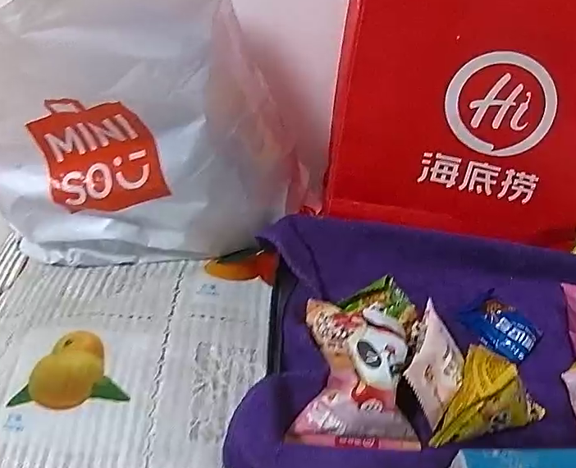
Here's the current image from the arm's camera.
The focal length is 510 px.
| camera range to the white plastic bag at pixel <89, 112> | 305 millimetres |
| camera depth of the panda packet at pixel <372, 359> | 248 millimetres |
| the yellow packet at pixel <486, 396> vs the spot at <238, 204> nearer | the yellow packet at pixel <486, 396> |
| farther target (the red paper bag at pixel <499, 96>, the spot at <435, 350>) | the red paper bag at pixel <499, 96> |
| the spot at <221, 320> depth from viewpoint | 354 millimetres |
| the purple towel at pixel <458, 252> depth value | 401 millimetres |
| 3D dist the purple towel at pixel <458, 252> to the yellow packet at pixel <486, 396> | 168 millimetres |
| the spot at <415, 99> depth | 347 millimetres |
